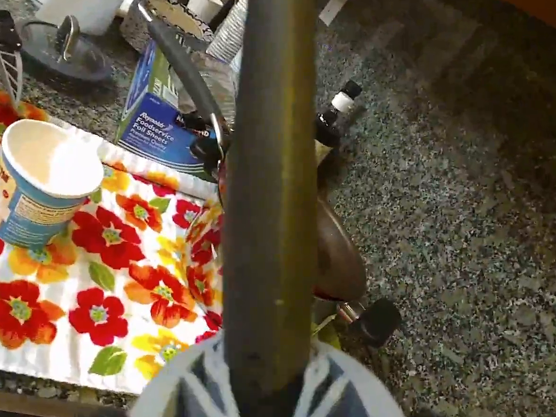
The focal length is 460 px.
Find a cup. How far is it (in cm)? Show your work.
Location: (51, 168)
Endpoints: (32, 247), (59, 127)
Size in the image = sqrt((59 - 32)^2 + (247 - 127)^2) = 123 px
True size ≈ 11.3 cm
Distance = focal length * true size / size in the image = 460 * 11.3 / 123 = 42.3 cm
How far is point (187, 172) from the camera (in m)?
0.64
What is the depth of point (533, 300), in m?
0.46
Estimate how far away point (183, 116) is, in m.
0.59
